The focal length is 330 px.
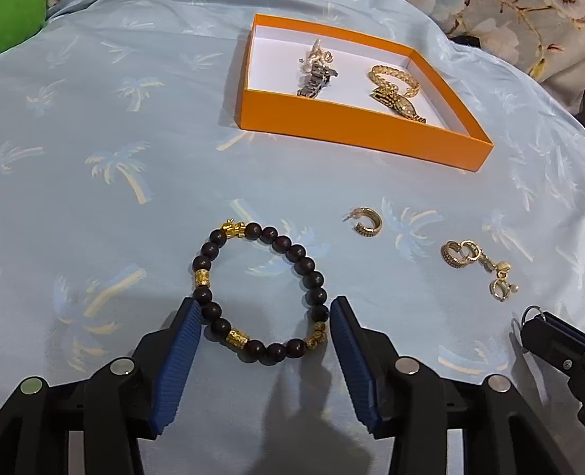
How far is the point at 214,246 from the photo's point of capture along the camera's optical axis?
0.143 m

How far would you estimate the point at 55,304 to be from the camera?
0.362ft

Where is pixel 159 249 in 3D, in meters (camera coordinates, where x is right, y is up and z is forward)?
(-0.061, -0.006, 0.141)

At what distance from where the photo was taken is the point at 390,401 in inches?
2.79

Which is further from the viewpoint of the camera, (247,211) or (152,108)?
(152,108)

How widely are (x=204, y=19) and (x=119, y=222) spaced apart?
318 millimetres

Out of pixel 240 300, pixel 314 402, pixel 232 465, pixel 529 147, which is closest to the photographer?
pixel 232 465

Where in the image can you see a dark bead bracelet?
(261, 289)

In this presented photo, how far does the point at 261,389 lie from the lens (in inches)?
4.48

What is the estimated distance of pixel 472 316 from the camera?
156 mm

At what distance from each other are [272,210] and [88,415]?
13.4cm

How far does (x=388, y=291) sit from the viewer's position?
0.155m

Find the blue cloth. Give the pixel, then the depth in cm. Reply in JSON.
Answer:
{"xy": [53, 194], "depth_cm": 14.3}

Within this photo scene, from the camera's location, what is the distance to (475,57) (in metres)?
0.409

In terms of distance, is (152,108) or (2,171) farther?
(152,108)

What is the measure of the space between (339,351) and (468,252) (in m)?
0.126

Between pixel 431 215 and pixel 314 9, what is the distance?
32.7 cm

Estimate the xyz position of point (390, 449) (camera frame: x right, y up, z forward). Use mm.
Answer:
(42, -86, 107)

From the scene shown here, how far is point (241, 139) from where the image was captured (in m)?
0.203
